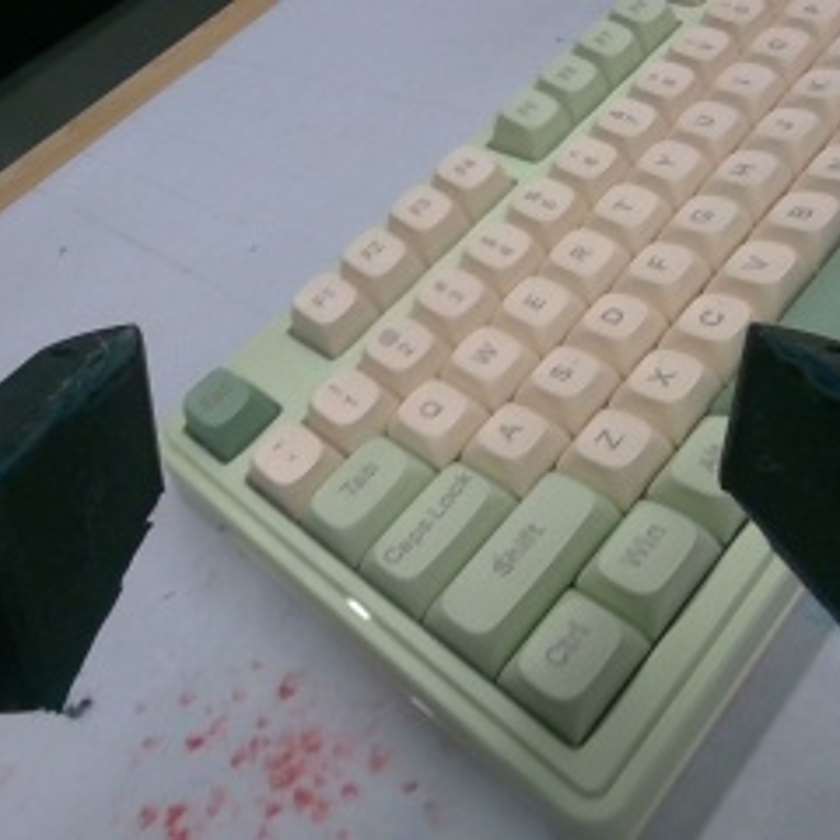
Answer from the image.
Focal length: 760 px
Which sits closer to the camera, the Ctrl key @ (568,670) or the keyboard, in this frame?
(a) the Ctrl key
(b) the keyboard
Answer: a
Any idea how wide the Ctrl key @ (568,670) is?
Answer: 0.016 metres
